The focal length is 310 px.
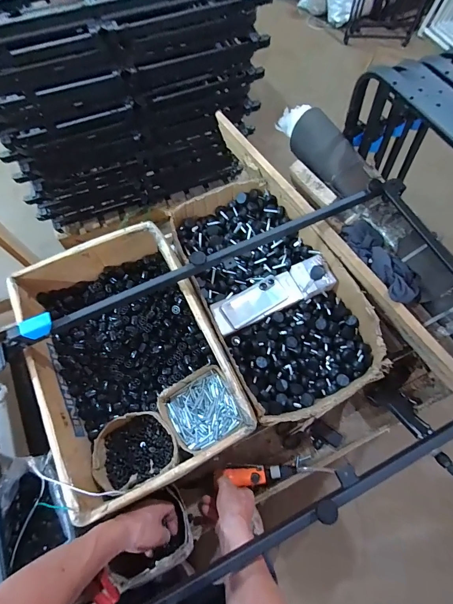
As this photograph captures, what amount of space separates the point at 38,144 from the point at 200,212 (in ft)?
2.670

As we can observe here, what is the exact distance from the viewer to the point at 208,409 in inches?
27.27

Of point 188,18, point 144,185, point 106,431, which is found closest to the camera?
point 106,431

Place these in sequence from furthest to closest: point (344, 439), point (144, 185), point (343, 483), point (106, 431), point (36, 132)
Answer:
point (144, 185) → point (36, 132) → point (344, 439) → point (106, 431) → point (343, 483)

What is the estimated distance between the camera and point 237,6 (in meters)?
1.036

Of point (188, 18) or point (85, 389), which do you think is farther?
point (188, 18)

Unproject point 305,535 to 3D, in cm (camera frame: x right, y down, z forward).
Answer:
(35.9, 106.3, 140.8)

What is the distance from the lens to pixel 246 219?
846mm

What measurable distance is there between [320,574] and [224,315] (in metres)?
1.350

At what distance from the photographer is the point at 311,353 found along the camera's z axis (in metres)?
0.746

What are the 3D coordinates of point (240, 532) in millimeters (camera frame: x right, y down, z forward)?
(24, 396, 532)

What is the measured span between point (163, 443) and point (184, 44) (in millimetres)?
1255

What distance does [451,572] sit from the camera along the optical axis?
974 millimetres

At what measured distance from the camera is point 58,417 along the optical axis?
60.4 cm

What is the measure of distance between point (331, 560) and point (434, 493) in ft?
1.991

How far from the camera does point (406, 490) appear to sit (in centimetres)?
112.1

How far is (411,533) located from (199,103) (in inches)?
74.64

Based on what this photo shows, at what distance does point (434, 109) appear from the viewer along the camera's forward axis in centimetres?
59.7

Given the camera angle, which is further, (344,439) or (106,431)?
(344,439)

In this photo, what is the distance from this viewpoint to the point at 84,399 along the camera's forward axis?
69.6 cm

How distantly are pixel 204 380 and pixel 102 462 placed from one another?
0.268 m

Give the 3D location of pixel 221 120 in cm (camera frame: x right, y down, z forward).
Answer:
(-1.4, -51.0, 86.7)

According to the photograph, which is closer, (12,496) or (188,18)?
(12,496)
